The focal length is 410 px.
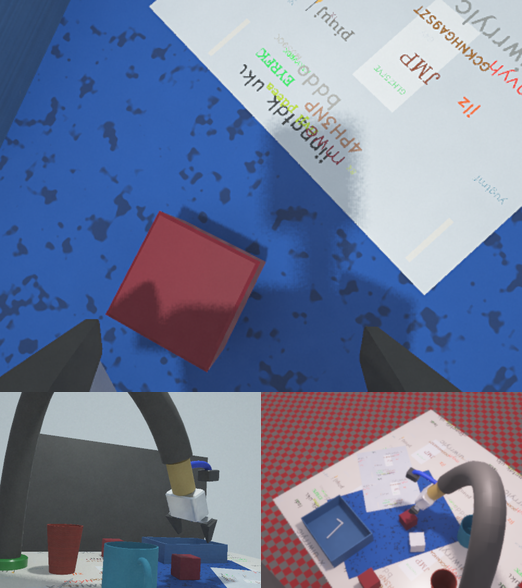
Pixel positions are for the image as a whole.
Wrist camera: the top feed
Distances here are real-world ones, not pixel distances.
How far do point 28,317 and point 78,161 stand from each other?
8.4 cm

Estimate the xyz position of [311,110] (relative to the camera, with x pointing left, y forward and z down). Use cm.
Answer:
(-2.6, 21.3, -4.4)

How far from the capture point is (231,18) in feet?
0.736

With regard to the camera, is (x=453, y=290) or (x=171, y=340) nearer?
(x=171, y=340)

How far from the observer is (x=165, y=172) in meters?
0.213

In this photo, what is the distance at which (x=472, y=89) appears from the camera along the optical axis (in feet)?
0.688

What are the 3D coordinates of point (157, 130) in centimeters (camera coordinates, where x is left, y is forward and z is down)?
(5.6, 21.7, -3.5)

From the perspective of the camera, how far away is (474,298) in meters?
0.194

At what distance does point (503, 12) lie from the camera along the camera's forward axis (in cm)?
21.5

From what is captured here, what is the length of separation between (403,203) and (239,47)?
118 millimetres

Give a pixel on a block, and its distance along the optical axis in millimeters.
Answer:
(186, 290), 157 millimeters

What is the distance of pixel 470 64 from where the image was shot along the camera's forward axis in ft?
0.695

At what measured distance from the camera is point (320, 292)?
0.652 ft

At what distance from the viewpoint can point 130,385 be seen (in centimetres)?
19.7

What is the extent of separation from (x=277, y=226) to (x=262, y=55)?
0.092 m

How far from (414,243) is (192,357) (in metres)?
0.116

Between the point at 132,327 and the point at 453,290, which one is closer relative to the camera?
the point at 132,327
